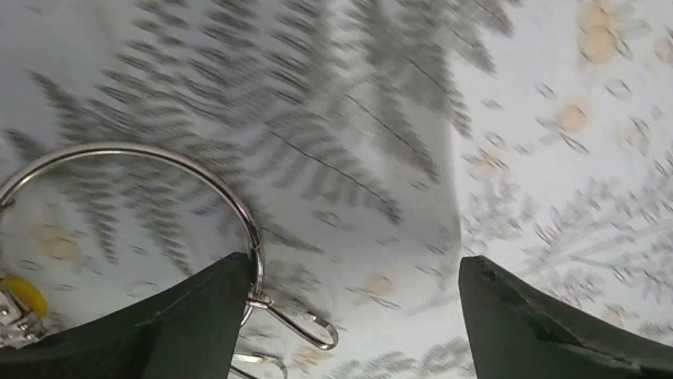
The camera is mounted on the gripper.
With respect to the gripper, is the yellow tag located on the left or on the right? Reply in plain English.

Left!

